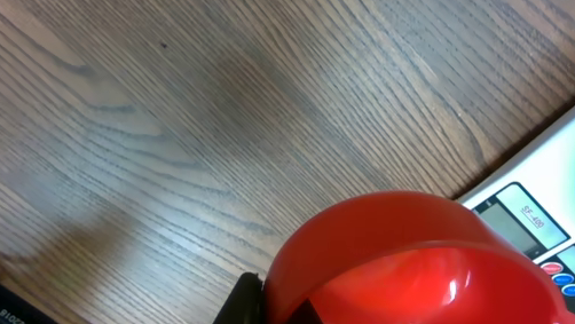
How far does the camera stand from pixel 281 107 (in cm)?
26.2

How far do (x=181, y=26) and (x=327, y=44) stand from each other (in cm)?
9.7

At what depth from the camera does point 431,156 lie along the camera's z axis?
0.275 m

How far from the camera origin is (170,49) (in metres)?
0.248

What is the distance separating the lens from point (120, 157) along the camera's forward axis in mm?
272

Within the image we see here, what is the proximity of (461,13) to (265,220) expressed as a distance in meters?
0.198

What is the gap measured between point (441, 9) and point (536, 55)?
73 mm

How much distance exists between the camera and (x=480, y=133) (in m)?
0.270

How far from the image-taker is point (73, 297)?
313 mm

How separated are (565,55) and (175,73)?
263mm

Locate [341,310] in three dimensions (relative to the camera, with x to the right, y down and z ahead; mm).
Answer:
(15, 43, 107)

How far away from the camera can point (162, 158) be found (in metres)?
0.273

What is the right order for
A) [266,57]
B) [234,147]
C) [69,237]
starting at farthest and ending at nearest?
[69,237], [234,147], [266,57]

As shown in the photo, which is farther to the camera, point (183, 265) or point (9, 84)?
point (183, 265)

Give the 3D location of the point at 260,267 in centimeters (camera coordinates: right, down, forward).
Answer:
(-2.2, 8.7, 30.6)

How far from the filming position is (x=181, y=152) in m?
0.271

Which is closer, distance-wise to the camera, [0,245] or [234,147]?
[234,147]

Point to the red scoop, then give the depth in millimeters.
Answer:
(411, 289), 106 millimeters
